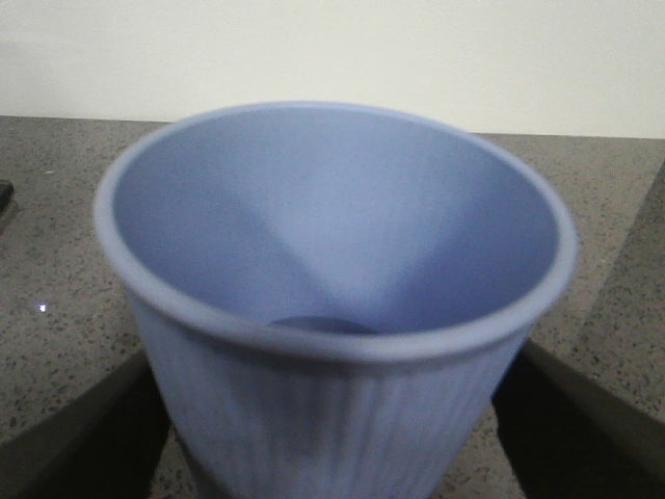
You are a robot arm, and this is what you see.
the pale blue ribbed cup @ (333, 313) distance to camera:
0.14 m
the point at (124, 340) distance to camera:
0.20 m
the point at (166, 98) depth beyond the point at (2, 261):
0.12 m
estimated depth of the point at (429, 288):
0.12 m
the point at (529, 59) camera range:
0.37 m
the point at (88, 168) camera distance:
0.31 m
